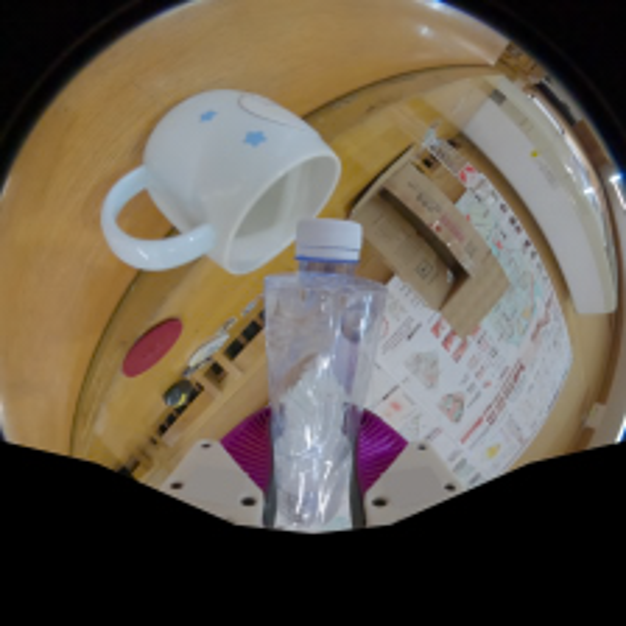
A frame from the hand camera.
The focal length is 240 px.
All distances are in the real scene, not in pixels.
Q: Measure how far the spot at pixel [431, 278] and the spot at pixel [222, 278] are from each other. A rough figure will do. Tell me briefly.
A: About 47 centimetres, straight-line.
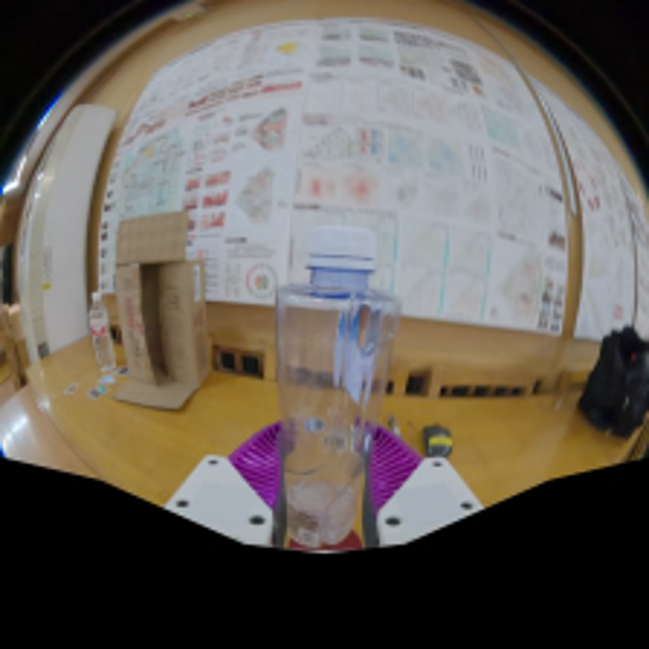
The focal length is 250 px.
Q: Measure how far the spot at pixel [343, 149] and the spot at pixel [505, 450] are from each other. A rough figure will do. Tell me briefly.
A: About 76 centimetres, straight-line.
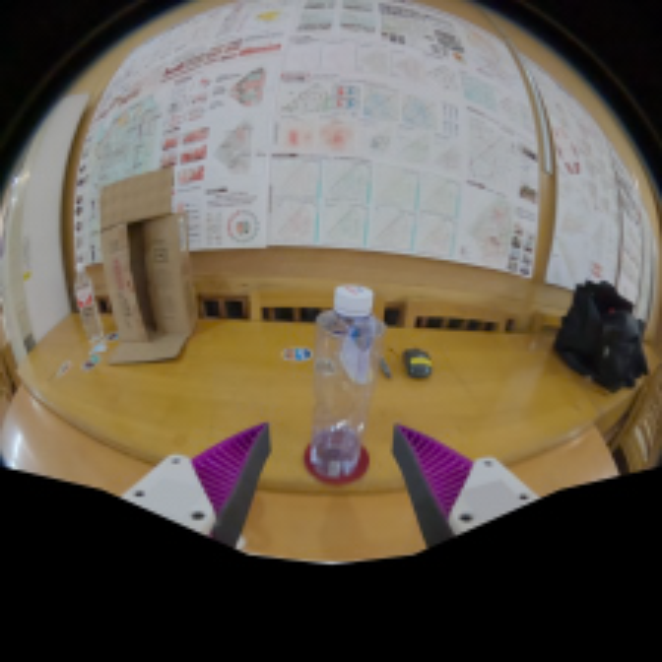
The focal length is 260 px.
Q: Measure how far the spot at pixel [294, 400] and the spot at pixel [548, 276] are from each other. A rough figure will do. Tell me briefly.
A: About 91 centimetres, straight-line.
